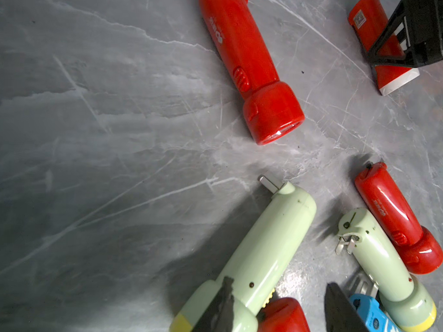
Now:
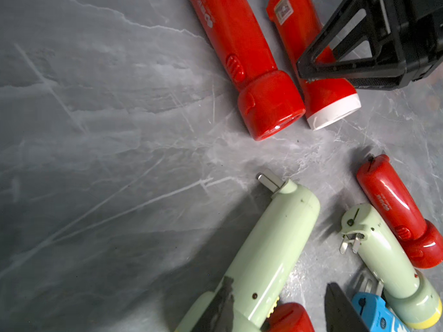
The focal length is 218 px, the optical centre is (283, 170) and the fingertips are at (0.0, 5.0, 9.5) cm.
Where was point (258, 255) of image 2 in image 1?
[257, 249]
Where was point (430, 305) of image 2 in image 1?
[424, 309]
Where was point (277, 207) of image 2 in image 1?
[275, 207]
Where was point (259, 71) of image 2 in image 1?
[263, 82]
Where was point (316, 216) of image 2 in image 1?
[313, 217]
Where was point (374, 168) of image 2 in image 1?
[371, 174]
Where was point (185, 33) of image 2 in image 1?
[198, 47]
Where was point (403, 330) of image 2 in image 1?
out of view
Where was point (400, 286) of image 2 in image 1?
[394, 290]
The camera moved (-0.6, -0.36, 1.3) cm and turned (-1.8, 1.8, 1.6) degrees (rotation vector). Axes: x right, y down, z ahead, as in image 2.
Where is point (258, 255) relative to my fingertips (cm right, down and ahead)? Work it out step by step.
In image 1: (257, 249)
Lens distortion: small
Without the rotation = (257, 249) rotated by (1.8, -1.8, -1.6) degrees = (252, 242)
Shift in y = 242 - 255 = -13 px
Pixels from centre = 242 - 170 = 72 px
Depth = (focal length · move down - pixels from centre · move ahead) / shift = (218 · (-0.36) - 72 · 1.3) / (-13) = (-78.48 - 93.6) / (-13) = -172.08 / (-13) = 13.2 cm
Right of the camera ≈ -1.5 cm
Down from the camera ≈ 4.8 cm
Offset = (right, down, depth) - fingertips = (-1.5, 4.8, 13.2) - (0.0, 5.0, 9.5) = (-1.5, -0.2, 3.7) cm
Would the fingertips close on that exact spot? no
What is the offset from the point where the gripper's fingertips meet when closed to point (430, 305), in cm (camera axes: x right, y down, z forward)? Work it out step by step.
In image 1: (424, 309)
Lens distortion: small, but non-square pixels can throw off triangulation
Estimated depth ≈ 20.0 cm
Right of the camera ≈ 13.6 cm
Down from the camera ≈ 11.6 cm
Offset = (right, down, depth) - fingertips = (13.6, 11.6, 20.0) - (0.0, 5.0, 9.5) = (13.6, 6.6, 10.5) cm
Would the fingertips close on that exact spot? no
